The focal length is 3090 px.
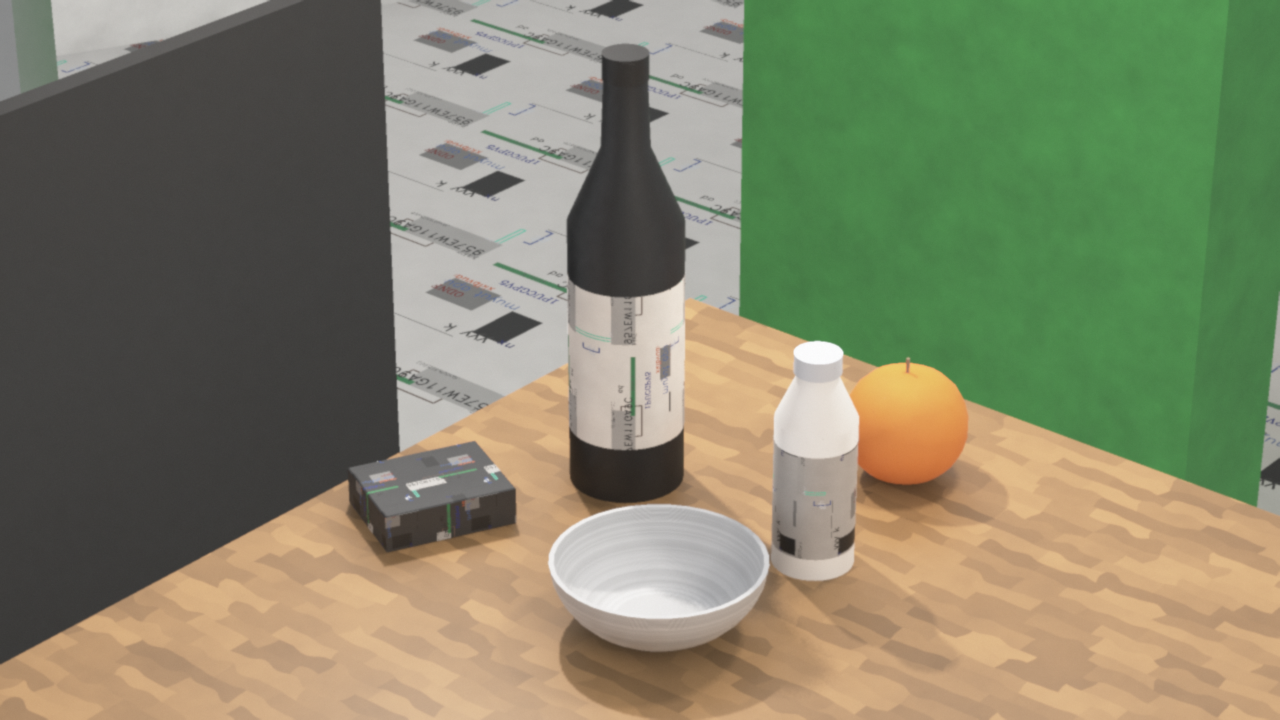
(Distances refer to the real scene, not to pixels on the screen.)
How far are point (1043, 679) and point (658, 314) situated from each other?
0.34 meters

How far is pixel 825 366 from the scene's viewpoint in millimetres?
1883

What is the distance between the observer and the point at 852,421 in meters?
1.90

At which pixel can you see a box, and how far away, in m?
(431, 496), 1.980 m

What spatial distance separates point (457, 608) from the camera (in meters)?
1.91

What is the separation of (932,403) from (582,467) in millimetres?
232

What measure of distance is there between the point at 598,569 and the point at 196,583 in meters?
0.25

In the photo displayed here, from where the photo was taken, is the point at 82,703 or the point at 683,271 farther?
the point at 683,271

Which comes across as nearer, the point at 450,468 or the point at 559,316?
the point at 450,468

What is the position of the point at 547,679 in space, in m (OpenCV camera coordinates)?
(-0.055, 0.190, 1.840)

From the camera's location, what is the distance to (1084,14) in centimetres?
307.3

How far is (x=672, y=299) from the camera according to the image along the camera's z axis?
6.473 ft

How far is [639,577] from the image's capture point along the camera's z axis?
1927mm

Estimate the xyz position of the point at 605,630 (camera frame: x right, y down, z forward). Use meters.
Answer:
(-0.020, 0.160, 1.835)

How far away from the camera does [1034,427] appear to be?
2117 millimetres

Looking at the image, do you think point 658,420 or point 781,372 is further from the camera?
point 781,372

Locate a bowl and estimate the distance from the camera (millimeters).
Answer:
[658,575], 1928 millimeters

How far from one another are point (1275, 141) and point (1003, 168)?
27.9cm

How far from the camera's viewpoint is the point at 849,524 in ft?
6.34
